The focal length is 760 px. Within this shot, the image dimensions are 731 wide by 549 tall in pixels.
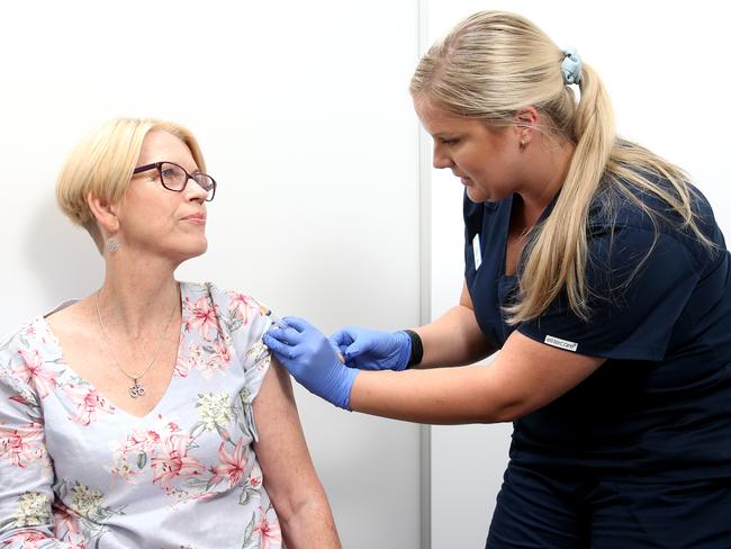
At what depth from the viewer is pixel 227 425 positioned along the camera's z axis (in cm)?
140

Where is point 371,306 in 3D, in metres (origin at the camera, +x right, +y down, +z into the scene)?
(0.02, 0.09, 2.11)

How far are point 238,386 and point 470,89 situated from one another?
0.69 metres

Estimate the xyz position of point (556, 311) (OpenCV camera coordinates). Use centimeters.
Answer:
(31, 6, 126)

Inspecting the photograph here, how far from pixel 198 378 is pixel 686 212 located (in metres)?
0.90

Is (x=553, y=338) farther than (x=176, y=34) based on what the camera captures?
No

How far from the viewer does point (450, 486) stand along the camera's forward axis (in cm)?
222

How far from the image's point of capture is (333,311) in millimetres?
2021

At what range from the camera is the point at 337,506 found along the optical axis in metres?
2.08

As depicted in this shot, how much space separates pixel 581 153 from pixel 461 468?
3.89 ft

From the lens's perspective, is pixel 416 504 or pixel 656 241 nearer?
pixel 656 241

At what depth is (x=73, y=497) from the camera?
134 centimetres

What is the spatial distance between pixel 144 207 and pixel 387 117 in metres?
0.89

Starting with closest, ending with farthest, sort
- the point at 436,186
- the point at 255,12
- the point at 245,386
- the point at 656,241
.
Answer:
the point at 656,241, the point at 245,386, the point at 255,12, the point at 436,186

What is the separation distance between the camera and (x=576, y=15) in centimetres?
202

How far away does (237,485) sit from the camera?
143cm

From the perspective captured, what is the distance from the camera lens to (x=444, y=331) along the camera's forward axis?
5.82 feet

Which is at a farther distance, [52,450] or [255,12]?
[255,12]

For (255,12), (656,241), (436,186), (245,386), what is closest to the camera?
(656,241)

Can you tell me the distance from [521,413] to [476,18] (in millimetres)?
691

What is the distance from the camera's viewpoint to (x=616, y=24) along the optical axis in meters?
1.99

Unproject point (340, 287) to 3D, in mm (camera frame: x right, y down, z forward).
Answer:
(-67, 34, 2031)

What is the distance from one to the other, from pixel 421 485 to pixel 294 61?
1.26 metres
